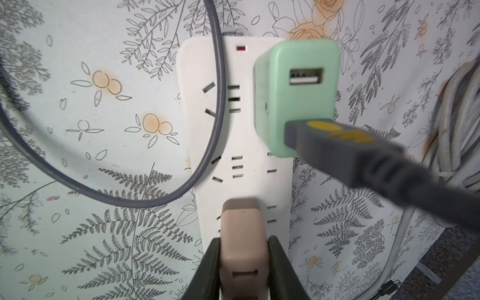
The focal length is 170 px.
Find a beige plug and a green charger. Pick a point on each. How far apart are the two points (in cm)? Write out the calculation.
Beige plug: at (244, 246), depth ≈ 7.8 cm
Green charger: at (297, 70), depth ≈ 6.9 cm
Difference across the image ≈ 7.6 cm
Depth difference = 7.8 − 6.9 = 0.9 cm
Distance = √(difference across the image² + depth difference²) = √(7.6² + 0.9²) = 7.7 cm
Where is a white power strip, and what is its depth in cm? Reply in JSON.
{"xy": [249, 173], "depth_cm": 11.4}
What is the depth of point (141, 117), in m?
0.120
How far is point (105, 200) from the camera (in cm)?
11.8
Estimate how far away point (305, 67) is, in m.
0.068
